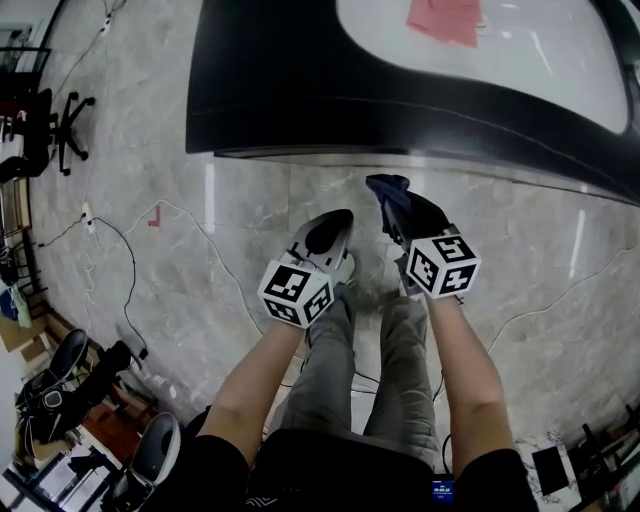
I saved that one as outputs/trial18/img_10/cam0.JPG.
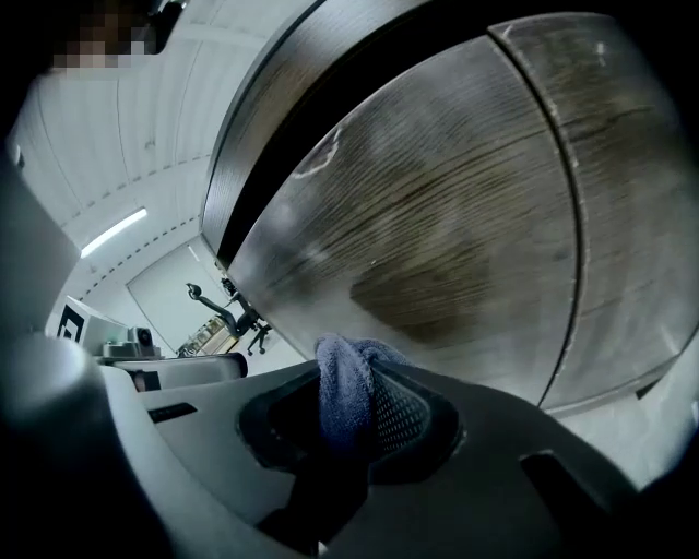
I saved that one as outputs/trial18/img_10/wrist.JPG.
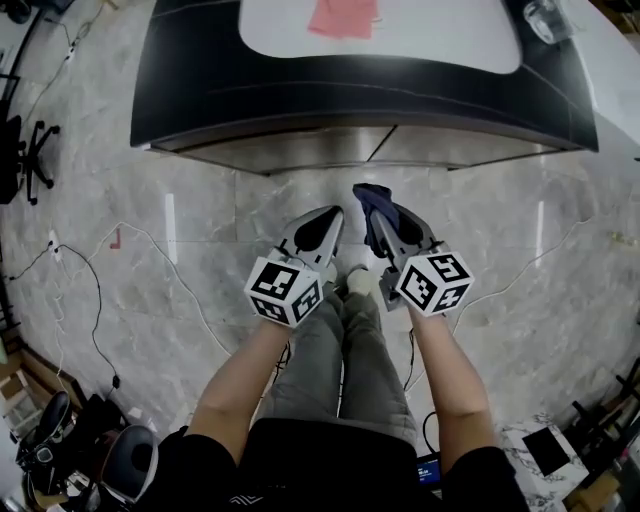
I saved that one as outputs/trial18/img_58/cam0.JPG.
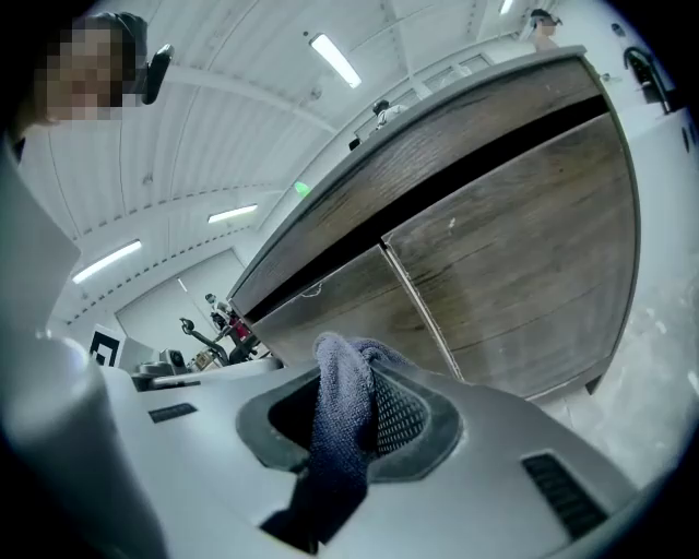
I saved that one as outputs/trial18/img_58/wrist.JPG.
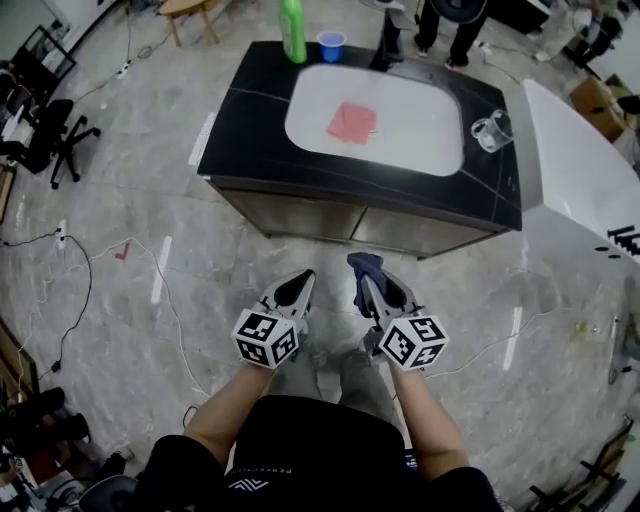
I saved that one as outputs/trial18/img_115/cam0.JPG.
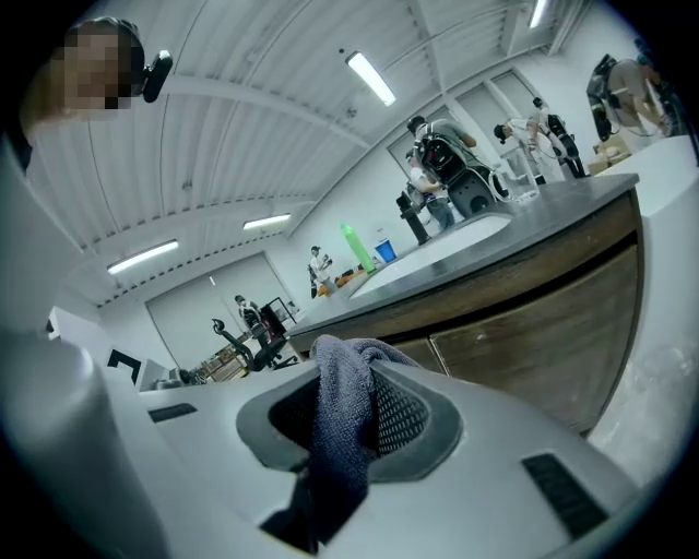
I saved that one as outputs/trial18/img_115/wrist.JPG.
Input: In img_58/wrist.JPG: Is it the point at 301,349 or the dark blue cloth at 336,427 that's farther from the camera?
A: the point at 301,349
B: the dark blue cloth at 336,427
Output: A
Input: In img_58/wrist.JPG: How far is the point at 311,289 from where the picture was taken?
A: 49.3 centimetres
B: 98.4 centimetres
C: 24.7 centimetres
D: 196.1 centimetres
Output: C
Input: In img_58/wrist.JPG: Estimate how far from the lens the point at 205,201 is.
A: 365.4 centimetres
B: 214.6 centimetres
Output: B
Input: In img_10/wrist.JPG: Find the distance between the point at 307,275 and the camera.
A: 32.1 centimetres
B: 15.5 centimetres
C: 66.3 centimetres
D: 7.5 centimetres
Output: B
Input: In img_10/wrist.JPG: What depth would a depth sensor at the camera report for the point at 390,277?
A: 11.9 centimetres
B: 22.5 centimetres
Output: A
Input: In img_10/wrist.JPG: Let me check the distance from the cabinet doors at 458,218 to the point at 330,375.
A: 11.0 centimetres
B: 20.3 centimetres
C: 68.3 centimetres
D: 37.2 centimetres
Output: A
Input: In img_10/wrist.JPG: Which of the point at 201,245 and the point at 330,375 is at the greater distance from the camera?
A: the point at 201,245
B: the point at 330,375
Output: A
